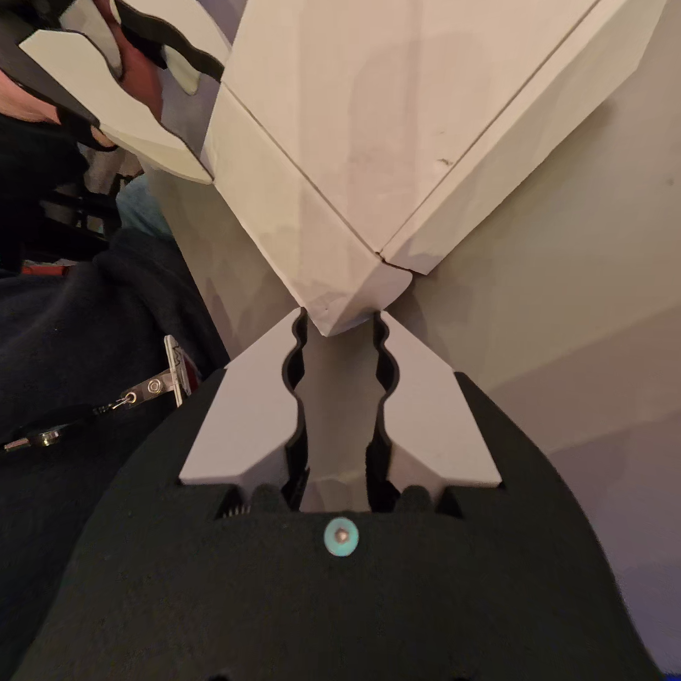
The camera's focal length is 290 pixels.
Q1. Which one's further back, the spot at <502, 228> or the spot at <475, 123>?
(1) the spot at <502, 228>
(2) the spot at <475, 123>
A1. 1

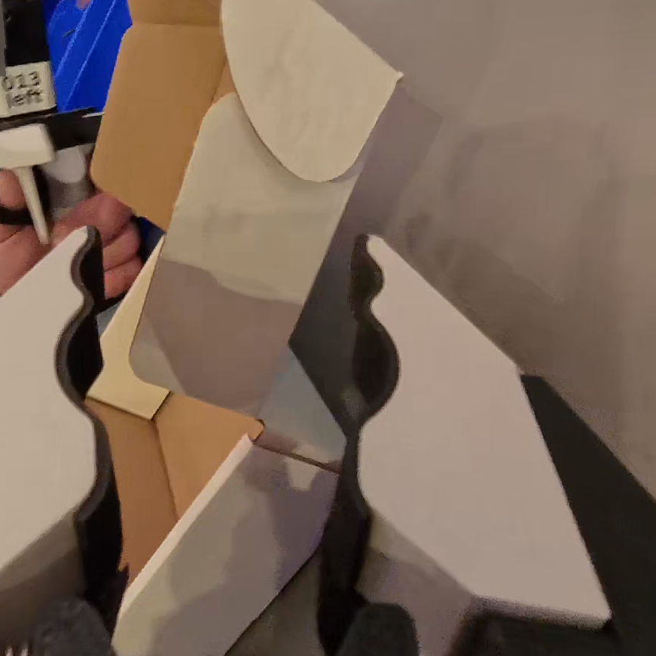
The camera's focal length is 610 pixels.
Q2. Which one's further back, the spot at <416, 32> or the spot at <300, 273>?
(1) the spot at <416, 32>
(2) the spot at <300, 273>
A2. 1

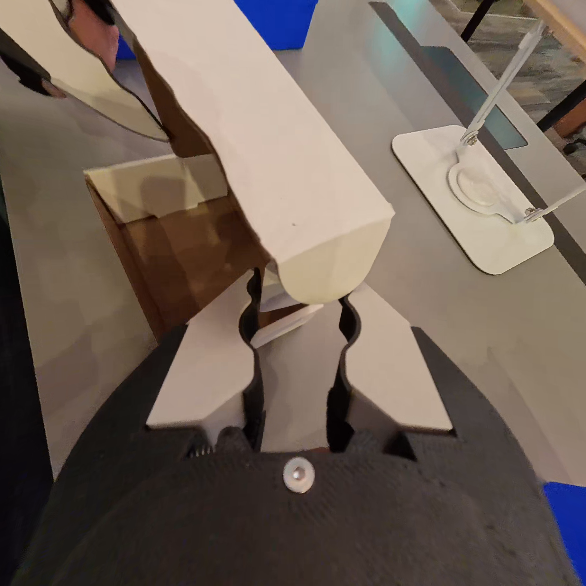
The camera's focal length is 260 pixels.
Q3. Which one's further back, the spot at <70, 444> or the spot at <277, 6>?
(1) the spot at <277, 6>
(2) the spot at <70, 444>
A3. 1

